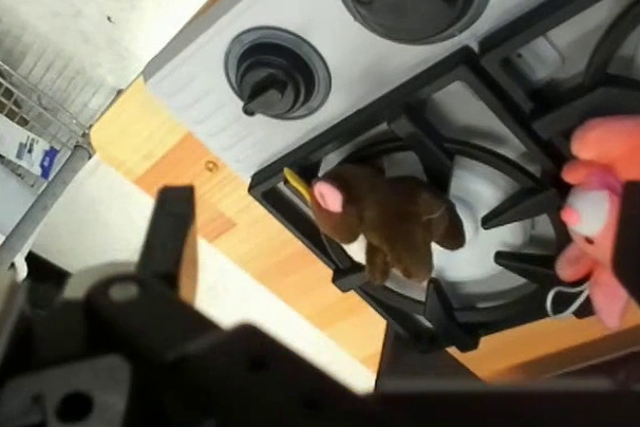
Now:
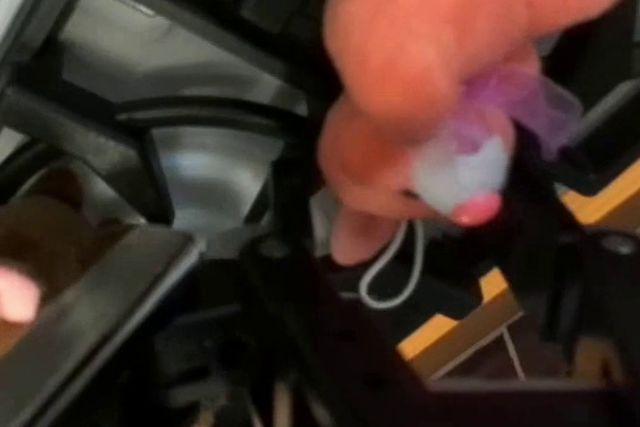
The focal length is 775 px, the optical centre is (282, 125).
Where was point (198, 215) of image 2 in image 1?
[465, 204]
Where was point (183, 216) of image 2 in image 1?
[457, 202]
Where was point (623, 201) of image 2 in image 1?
out of view
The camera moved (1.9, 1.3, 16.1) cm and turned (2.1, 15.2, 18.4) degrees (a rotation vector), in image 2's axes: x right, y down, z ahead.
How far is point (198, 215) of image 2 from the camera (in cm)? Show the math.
In image 1: (465, 204)
Lens distortion: small
Without the rotation = (465, 204) rotated by (-2.1, -15.2, -18.4) degrees = (279, 202)
Disparity in x = 279 − 198 = 81 px
Pixels from centre = 279 − 282 = -3 px
Depth = (focal length × move right − pixels from centre × move ahead) ÷ disparity = (775 × 1.9 − (-3) × 16.1) ÷ 81 = (1472.5 − (-48.3)) ÷ 81 = 1520.8 ÷ 81 = 18.8 cm
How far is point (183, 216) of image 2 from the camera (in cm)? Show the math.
In image 1: (457, 202)
Lens distortion: small
Without the rotation = (457, 202) rotated by (-2.1, -15.2, -18.4) degrees = (272, 202)
Disparity in x = 272 − 183 = 89 px
Pixels from centre = 272 − 282 = -10 px
Depth = (focal length × move right − pixels from centre × move ahead) ÷ disparity = (775 × 1.9 − (-10) × 16.1) ÷ 89 = (1472.5 − (-161)) ÷ 89 = 1633.5 ÷ 89 = 18.4 cm
